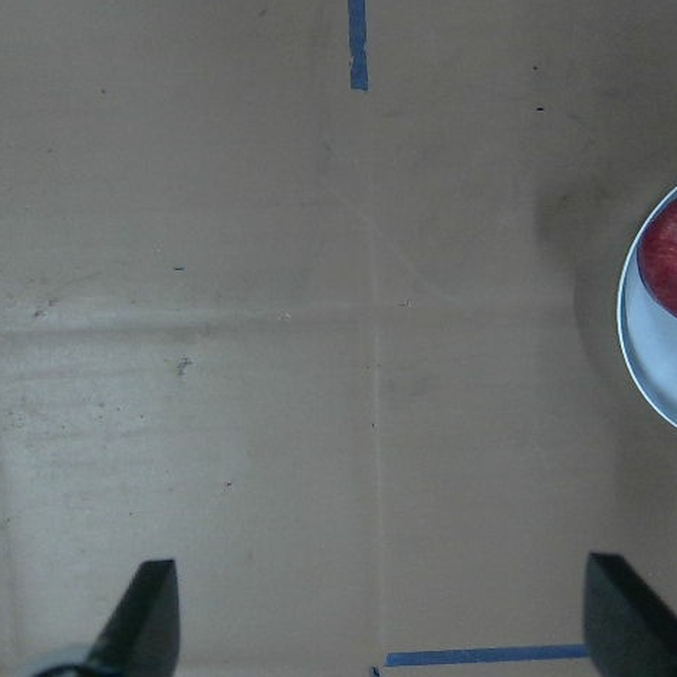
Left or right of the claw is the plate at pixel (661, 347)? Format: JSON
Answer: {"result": "right"}
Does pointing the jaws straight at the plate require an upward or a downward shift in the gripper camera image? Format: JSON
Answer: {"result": "up"}
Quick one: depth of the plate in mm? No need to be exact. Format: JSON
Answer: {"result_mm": 417}
